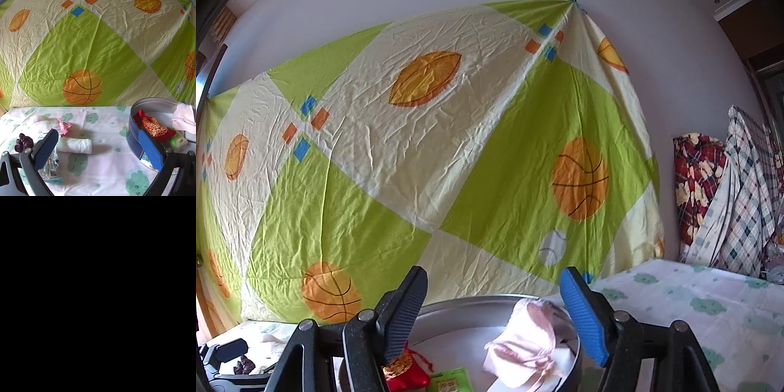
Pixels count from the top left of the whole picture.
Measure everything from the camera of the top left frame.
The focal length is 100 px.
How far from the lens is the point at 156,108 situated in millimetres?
320

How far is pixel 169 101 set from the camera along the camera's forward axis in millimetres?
293

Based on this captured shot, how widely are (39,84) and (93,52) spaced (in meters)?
0.237

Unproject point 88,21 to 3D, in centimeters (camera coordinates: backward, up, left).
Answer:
(-24.6, 25.9, 3.1)

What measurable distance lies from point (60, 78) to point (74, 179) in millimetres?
307

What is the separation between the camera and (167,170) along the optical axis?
3.9 centimetres

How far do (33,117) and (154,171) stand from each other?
1.084 ft

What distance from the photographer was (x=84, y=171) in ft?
0.462

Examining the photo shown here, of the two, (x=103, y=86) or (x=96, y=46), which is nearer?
(x=96, y=46)

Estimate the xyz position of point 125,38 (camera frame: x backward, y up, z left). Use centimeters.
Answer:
(-26.9, 19.9, -9.0)

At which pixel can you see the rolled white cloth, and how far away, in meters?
(75, 145), 0.177 meters

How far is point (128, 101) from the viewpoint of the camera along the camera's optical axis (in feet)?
1.289

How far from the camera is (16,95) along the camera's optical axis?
0.358 m

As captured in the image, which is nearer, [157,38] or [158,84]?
[157,38]

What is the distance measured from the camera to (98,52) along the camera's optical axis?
0.289 metres

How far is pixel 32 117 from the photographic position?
0.234 m

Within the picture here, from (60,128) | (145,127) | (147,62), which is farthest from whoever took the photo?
(147,62)

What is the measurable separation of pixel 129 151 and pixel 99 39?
33.0 centimetres
